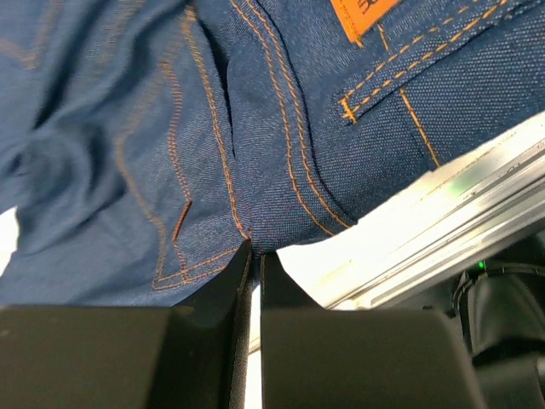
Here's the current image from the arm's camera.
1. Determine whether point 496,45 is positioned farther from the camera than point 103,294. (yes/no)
no
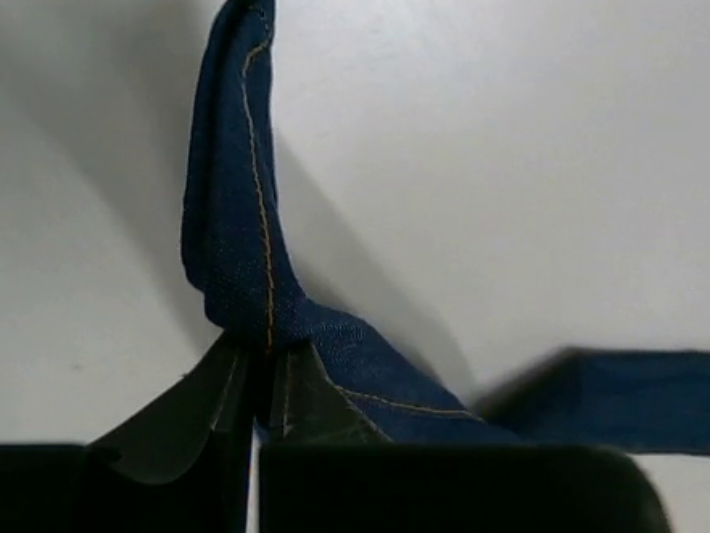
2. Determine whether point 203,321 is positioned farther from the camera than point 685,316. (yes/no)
no
